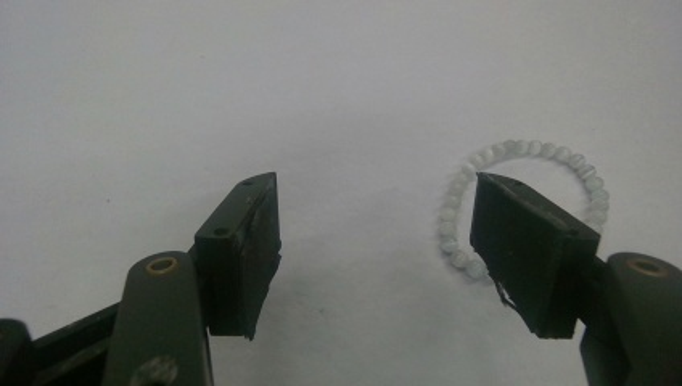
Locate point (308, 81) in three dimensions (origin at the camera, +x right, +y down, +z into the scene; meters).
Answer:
(-0.016, -0.053, 0.165)

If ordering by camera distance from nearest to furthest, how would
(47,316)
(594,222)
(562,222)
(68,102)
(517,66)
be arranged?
(562,222) → (47,316) → (594,222) → (68,102) → (517,66)

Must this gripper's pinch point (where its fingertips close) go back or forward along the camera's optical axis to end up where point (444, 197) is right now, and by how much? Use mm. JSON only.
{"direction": "forward", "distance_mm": 23}

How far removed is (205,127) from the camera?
147 millimetres

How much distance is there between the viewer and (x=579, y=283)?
6.8 centimetres

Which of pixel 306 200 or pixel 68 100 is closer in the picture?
pixel 306 200

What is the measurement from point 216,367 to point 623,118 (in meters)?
0.20

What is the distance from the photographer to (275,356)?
0.10 m

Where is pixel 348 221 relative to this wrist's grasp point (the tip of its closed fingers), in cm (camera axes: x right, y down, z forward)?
(-0.7, 0.8, 1.6)

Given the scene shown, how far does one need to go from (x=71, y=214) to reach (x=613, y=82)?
24.9cm

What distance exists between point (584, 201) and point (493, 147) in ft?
0.13

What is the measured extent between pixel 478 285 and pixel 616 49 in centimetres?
17.0

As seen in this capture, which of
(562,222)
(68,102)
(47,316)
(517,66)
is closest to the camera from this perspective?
(562,222)

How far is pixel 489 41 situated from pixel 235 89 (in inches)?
5.41

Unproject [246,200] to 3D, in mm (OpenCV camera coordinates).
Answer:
(-22, 2, 82)

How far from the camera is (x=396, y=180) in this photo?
13.8cm

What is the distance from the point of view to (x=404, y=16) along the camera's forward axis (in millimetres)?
197

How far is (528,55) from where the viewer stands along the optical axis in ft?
0.60

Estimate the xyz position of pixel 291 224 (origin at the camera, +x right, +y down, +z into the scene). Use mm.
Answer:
(-18, 11, 126)

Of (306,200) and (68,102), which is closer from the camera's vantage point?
(306,200)

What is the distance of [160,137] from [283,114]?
5.2 cm

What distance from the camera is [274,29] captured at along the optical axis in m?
0.19

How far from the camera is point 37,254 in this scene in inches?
4.57

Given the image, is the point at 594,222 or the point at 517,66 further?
the point at 517,66

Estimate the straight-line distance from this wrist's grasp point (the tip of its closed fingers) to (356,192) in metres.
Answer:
0.02

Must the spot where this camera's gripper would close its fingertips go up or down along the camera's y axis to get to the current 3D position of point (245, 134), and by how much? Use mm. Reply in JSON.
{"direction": "up", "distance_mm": 27}

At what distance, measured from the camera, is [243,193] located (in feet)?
0.28
